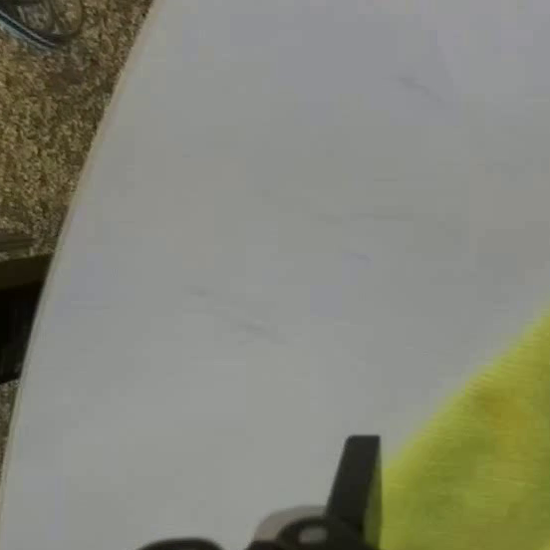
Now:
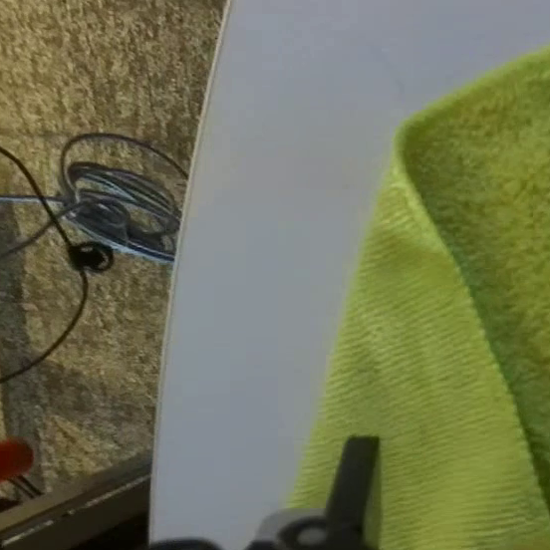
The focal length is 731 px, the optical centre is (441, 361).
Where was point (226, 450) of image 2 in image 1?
[153, 225]
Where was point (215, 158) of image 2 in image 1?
out of view
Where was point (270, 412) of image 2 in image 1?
[211, 197]
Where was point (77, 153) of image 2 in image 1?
out of view
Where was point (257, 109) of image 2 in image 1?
out of view
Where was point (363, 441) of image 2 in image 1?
on the gripper
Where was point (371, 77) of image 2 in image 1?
out of view
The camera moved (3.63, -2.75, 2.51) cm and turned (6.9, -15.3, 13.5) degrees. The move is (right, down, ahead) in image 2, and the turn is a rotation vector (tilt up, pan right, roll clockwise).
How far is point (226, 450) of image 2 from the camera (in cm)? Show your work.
Same point in image 1: (153, 225)
Lens distortion: small
Without the rotation = (153, 225) rotated by (-6.9, 15.3, -13.5) degrees = (350, 364)
Shift in x = 350 − 226 = 124 px
Pixels from centre = 350 − 441 = -91 px
Depth = (focal length × move right − pixels from centre × move ahead) / shift = (731 × 3.63 − (-91) × 2.51) / 124 = (2653.53 − (-228.41)) / 124 = 2881.94 / 124 = 23.2 cm
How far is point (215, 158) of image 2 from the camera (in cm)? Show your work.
Same point in image 1: out of view, so can't triangulate
Estimated depth ≈ 21.0 cm
